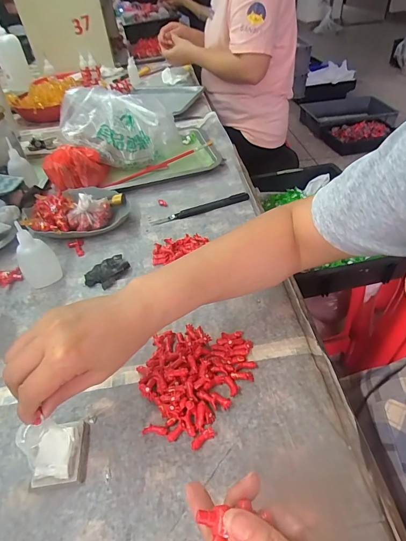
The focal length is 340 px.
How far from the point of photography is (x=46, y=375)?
236 mm

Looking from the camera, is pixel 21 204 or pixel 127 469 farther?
pixel 21 204

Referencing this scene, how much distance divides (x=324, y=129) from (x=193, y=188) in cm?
181.2

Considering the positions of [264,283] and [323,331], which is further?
[323,331]

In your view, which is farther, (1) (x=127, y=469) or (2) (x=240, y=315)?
(2) (x=240, y=315)

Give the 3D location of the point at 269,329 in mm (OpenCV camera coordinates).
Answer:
(73, 65, 380)

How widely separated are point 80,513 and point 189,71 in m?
1.207

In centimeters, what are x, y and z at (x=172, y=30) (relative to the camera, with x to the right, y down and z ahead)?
(-9.3, -73.2, 104.9)

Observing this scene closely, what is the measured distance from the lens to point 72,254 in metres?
0.506

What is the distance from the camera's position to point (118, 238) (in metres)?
0.524

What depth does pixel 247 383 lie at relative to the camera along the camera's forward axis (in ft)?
1.092

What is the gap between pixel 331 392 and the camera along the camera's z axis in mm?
325

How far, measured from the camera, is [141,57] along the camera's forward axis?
1.335 m

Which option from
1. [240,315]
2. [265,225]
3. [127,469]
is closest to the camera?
[127,469]

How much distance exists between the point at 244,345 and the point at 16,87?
133.0cm

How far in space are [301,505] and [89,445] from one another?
18.2cm

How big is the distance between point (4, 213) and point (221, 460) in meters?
0.458

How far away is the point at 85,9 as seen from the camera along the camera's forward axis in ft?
3.761

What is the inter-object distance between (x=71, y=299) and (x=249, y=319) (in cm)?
22.8

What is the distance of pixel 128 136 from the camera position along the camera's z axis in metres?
0.639

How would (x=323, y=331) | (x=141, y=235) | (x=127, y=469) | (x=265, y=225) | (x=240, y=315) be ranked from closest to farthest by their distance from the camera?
(x=127, y=469) < (x=265, y=225) < (x=240, y=315) < (x=141, y=235) < (x=323, y=331)

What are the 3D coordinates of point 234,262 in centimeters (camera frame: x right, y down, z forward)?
(3.1, -0.8, 32.9)

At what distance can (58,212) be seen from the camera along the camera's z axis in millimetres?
520
